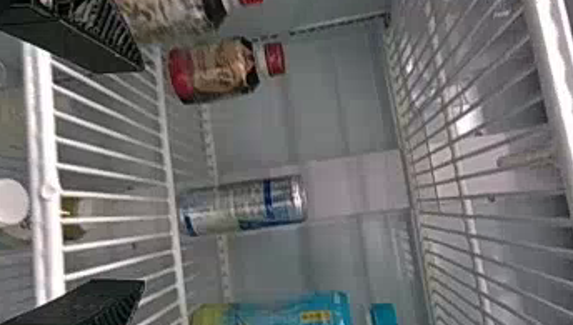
[INFO] the surface at [552, 242] ↔ the surface at [397, 114] distance: 265 millimeters
[INFO] further back: the surface at [552, 242] or the surface at [65, 237]: The surface at [552, 242]
[INFO] lens-to-surface at [317, 212] distance: 518 millimeters
[INFO] range to the surface at [179, 15]: 259 millimeters
[INFO] lens-to-surface at [540, 289] distance: 481 millimeters
[INFO] the surface at [35, 117] depth value: 205 millimeters
